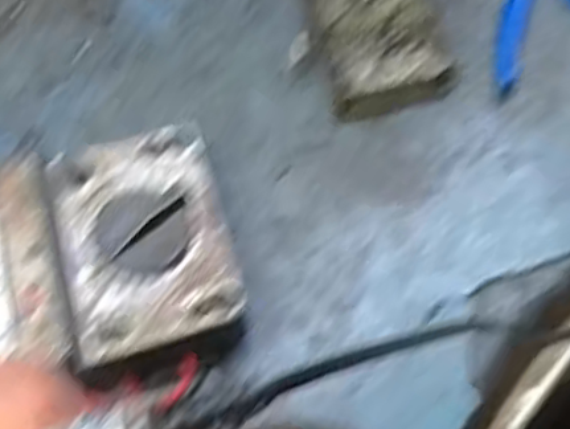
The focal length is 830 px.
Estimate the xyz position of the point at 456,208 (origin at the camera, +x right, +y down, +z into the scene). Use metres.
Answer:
(0.090, -0.003, 0.430)

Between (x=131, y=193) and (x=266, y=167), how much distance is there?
8.0 cm

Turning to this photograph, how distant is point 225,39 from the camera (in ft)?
1.630

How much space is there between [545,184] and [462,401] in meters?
0.126

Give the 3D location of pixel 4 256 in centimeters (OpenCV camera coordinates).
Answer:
(-12.6, 1.9, 38.2)

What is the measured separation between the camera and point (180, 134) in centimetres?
41.4

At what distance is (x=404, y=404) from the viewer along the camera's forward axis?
0.386m

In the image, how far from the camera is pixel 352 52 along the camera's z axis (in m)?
0.475

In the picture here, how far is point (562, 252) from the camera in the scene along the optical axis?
411 mm

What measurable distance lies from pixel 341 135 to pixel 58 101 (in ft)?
0.532

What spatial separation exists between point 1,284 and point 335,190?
172 millimetres

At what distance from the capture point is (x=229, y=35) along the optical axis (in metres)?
0.498

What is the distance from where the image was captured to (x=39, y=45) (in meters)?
0.506

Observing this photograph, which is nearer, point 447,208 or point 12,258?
point 12,258

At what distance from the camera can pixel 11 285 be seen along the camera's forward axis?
0.375 m

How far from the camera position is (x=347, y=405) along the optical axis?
1.266 ft

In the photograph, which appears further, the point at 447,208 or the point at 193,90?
the point at 193,90

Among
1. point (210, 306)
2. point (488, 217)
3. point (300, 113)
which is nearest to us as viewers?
point (210, 306)

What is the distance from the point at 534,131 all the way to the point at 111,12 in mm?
261

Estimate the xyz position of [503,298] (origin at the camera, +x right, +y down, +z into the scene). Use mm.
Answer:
(107, 41, 402)

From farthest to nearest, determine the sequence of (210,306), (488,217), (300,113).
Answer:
1. (300,113)
2. (488,217)
3. (210,306)

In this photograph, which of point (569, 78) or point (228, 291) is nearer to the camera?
point (228, 291)

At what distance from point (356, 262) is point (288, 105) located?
105mm
